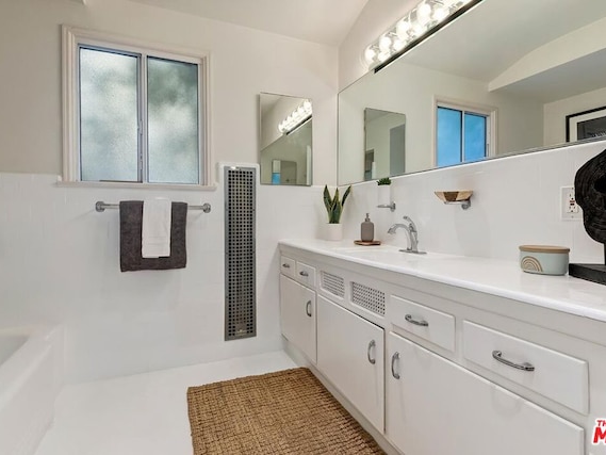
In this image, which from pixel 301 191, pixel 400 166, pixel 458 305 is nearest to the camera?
pixel 458 305

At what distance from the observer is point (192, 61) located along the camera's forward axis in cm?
231

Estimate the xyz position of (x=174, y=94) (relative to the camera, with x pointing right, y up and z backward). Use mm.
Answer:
(-921, 952, -2319)

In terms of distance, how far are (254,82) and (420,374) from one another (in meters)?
2.21

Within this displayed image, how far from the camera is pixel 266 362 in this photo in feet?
7.71

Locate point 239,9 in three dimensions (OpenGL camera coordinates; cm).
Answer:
(-45, 152, -226)

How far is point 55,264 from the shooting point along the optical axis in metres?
1.99

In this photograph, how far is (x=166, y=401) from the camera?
6.12 feet

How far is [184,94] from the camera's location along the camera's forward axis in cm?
235

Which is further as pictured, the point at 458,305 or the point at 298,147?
the point at 298,147

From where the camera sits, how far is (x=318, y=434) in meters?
1.56

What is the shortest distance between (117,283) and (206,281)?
560mm

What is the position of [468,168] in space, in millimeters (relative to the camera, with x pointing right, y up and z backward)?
(825, 293, -1622)

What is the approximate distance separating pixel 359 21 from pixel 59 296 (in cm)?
282

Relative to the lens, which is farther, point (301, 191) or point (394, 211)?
point (301, 191)

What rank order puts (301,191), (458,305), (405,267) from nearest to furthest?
(458,305) < (405,267) < (301,191)

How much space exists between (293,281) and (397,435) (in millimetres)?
1182

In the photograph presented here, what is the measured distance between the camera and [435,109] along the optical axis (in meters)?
1.87

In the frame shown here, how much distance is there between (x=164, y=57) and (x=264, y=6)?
0.78 m

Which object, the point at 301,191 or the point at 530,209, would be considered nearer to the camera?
the point at 530,209

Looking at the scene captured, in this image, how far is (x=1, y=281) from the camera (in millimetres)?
1895

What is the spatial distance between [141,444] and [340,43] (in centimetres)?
299

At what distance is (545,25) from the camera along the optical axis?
1319 millimetres
